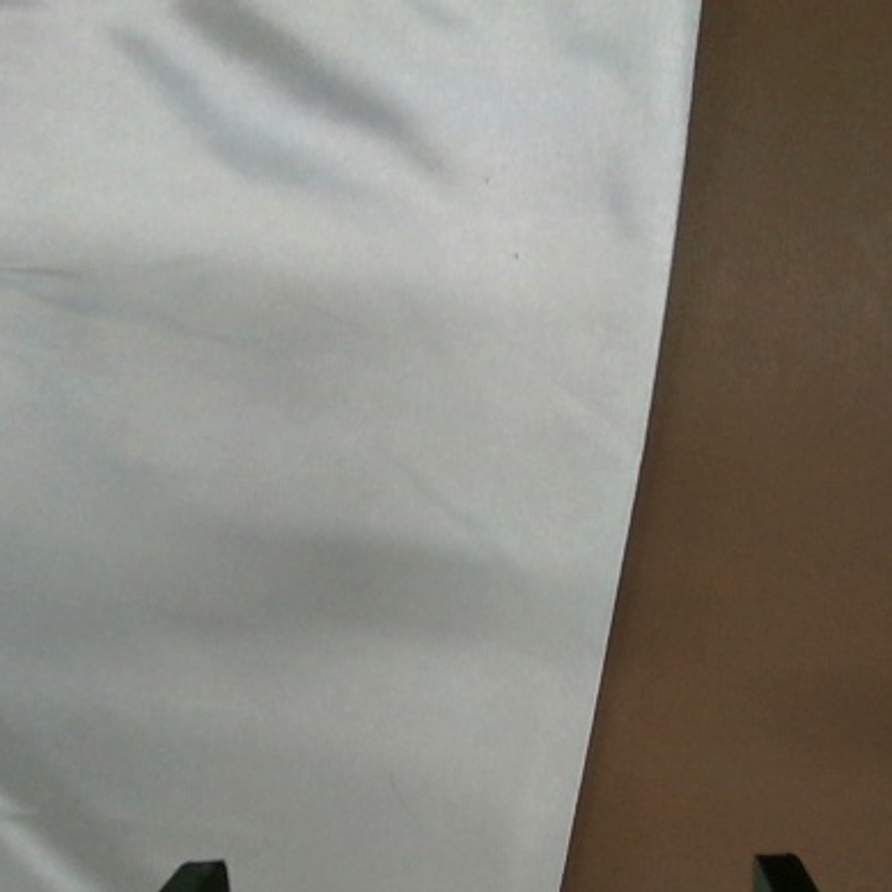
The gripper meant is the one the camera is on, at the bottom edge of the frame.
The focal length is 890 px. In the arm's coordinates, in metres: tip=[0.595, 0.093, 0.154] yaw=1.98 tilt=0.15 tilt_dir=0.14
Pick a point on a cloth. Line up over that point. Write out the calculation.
Cloth: at (239, 313)
Going straight down, the gripper lands at: (534, 605)
Gap right in the image ~ -0.095 m
Gap up in the image ~ 0.101 m
Image right, in the arm's axes = (cos(yaw), sin(yaw)) = (cos(1.98), sin(1.98)) = (-0.398, 0.917)
Image up, in the arm's axes = (-sin(yaw), cos(yaw)) = (-0.917, -0.398)
Move = gap right * image right + gap up * image up = -0.095 * (-0.398, 0.917) + 0.101 * (-0.917, -0.398) = (-0.055, -0.127) m
Goal = tip + move = (0.595, 0.093) + (-0.055, -0.127) = (0.540, -0.034) m
Length of the move = sqrt((-0.055)**2 + (-0.127)**2) = 0.138 m
Lined up to begin with (within 0.02 m)? 0.138 >= 0.02, so no
